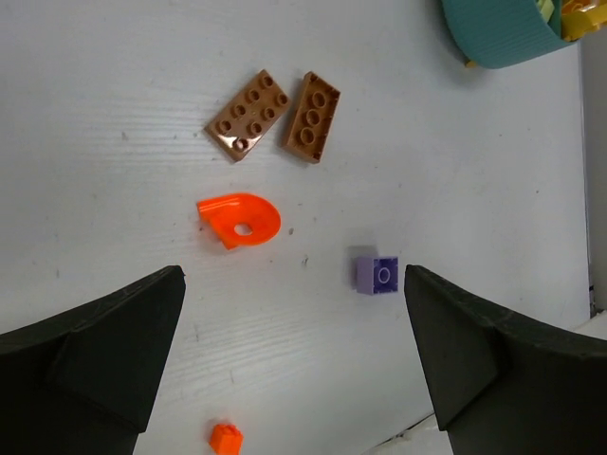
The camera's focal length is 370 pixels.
Question: Was the camera aimed too far right to have the teal dish at (x=500, y=33) centred?
Answer: no

Question: From the camera's perspective, if the gripper moves sideways to knock the purple brick at (x=376, y=272) aside, is the gripper side closest to the purple brick at (x=376, y=272) its left or right?
Answer: right

